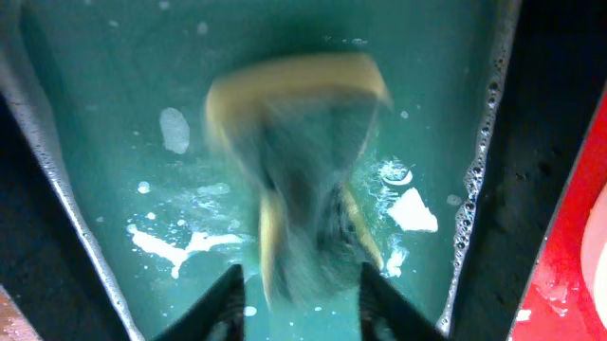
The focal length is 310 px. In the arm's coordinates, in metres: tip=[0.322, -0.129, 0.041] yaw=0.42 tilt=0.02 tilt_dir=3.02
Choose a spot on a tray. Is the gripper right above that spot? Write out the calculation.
Tray: pixel (579, 283)
Where the gripper would land: (303, 245)
Error right in the picture ≈ 0.144 m
Error up in the picture ≈ -0.050 m
Picture right, in the arm's axes = (cos(yaw), sin(yaw)) = (cos(0.42), sin(0.42)) = (0.913, 0.408)
Picture up, in the arm's axes = (-sin(yaw), cos(yaw)) = (-0.408, 0.913)
Move = error right × picture right + error up × picture up = 0.144 × (0.913, 0.408) + (-0.050) × (-0.408, 0.913) = (0.152, 0.013) m
New position = tip + move = (0.322, -0.129) + (0.152, 0.013) = (0.474, -0.116) m
Distance to move = √(0.152² + 0.013²) = 0.153 m
Lined up (within 0.02 m)? 0.153 ≥ 0.02, so no
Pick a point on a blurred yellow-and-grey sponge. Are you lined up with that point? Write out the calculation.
Blurred yellow-and-grey sponge: pixel (303, 142)
Where the gripper would land: (303, 245)
Error right in the picture ≈ 0.000 m
Error up in the picture ≈ 0.036 m
Picture right, in the arm's axes = (cos(yaw), sin(yaw)) = (cos(0.42), sin(0.42)) = (0.913, 0.408)
Picture up, in the arm's axes = (-sin(yaw), cos(yaw)) = (-0.408, 0.913)
Move = error right × picture right + error up × picture up = 0.000 × (0.913, 0.408) + 0.036 × (-0.408, 0.913) = (-0.015, 0.033) m
New position = tip + move = (0.322, -0.129) + (-0.015, 0.033) = (0.307, -0.096) m
Distance to move = √((-0.015)² + 0.033²) = 0.036 m
Lined up (within 0.02 m)? 0.036 ≥ 0.02, so no
